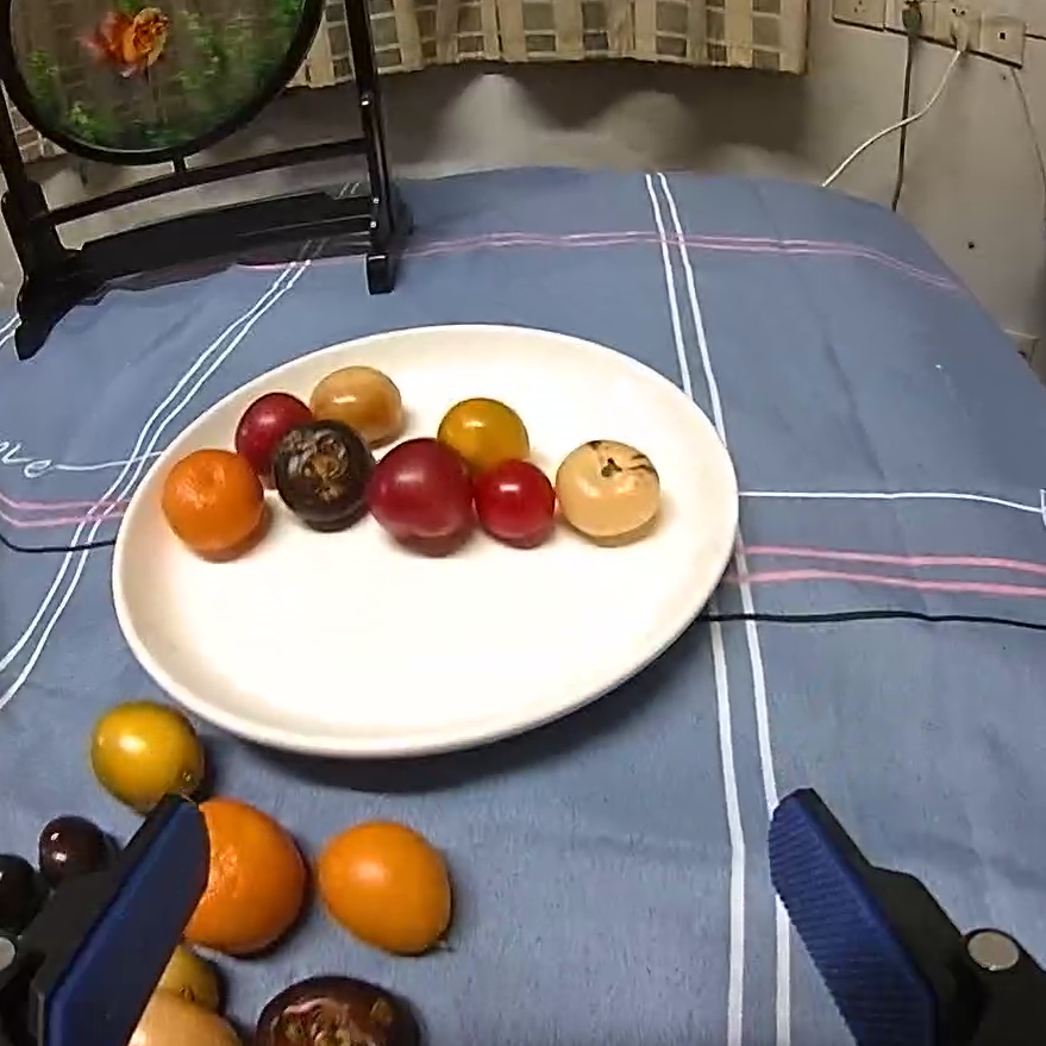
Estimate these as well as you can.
Query: Can the hand, opened 6.4cm, get around the glossy red tomato seen at (513, 495)?
Result: Yes
Query: Looking at this photo, what's the depth of the black stand seen at (368, 215)?
Result: 52.8cm
Query: Please give distance of the white plate seen at (321, 645) from the black stand seen at (368, 215).
Result: 41.7cm
